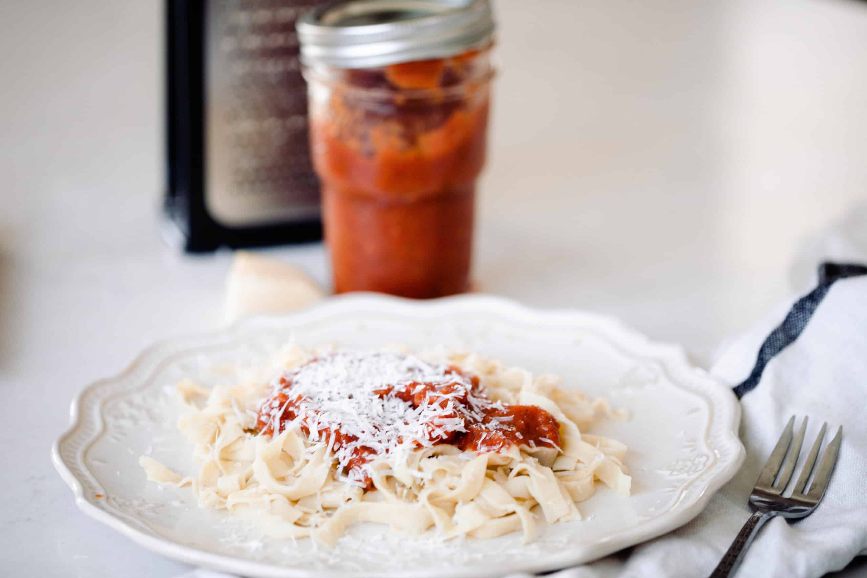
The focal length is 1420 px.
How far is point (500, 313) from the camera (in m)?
0.660
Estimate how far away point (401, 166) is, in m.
0.663
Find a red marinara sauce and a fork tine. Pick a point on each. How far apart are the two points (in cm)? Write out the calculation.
Red marinara sauce: at (446, 425), depth ≈ 50.6 cm
Fork tine: at (825, 467), depth ≈ 51.6 cm
Gap in the image plane ≈ 13.9 cm
Depth gap = 51.6 - 50.6 = 1.0 cm
Total distance = sqrt(gap in the image plane^2 + depth gap^2) = sqrt(13.9^2 + 1.0^2) = 13.9 cm
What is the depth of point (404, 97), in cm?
64.4
